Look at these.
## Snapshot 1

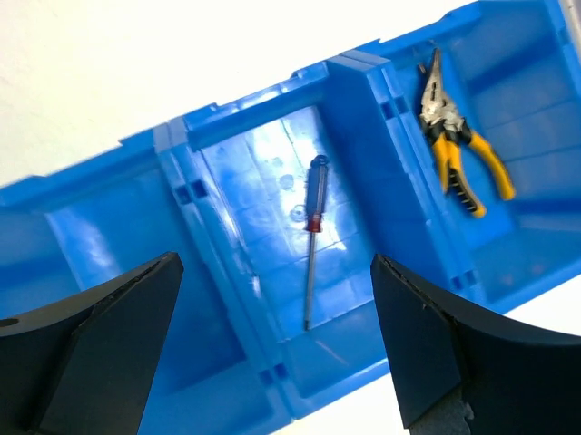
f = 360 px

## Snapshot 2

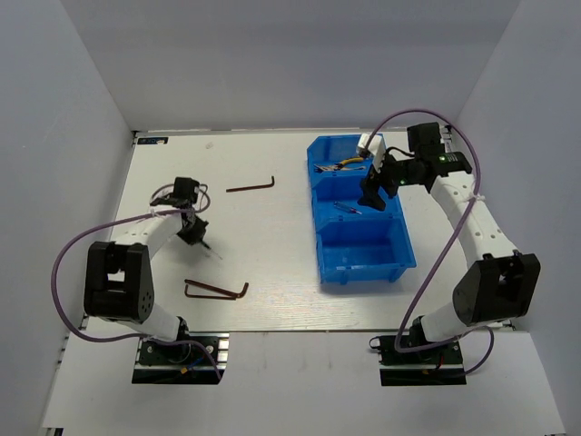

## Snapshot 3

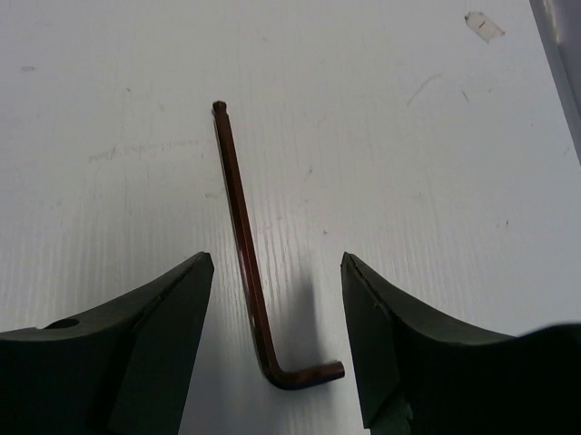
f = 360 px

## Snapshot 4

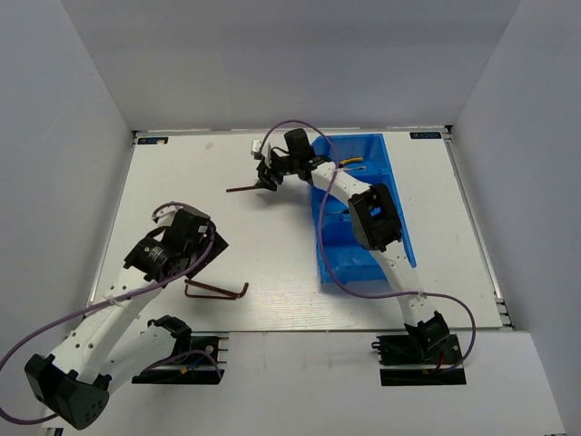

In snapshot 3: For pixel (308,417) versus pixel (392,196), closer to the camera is pixel (308,417).
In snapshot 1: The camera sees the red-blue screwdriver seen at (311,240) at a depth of 0.351 metres.
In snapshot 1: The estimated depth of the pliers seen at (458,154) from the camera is 0.355 metres.
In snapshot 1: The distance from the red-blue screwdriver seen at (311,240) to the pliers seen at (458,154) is 0.171 metres.
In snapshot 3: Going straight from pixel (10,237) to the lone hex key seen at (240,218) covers 0.110 metres.
